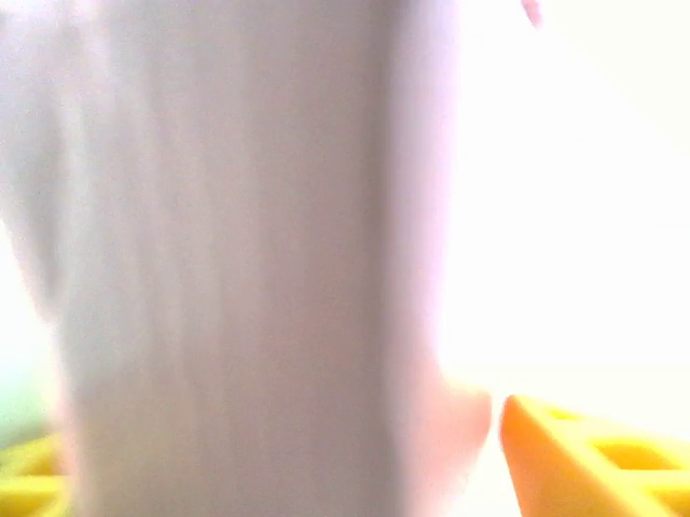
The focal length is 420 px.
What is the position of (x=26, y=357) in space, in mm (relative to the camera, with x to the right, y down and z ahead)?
(-57, 18, 74)

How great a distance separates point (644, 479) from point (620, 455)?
0.014 meters

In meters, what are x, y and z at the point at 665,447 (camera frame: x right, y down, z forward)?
(0.051, 0.030, 0.066)

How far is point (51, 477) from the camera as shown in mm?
61

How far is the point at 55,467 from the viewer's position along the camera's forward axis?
6.7cm

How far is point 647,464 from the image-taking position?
66mm

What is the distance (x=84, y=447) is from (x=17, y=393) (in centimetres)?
1.6

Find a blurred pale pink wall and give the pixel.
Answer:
[238, 260]

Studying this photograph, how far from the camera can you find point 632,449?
6.9cm

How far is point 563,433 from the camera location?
7.1 cm

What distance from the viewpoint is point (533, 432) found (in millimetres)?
75

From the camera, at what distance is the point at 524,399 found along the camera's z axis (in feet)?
0.285

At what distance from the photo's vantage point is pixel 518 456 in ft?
0.262
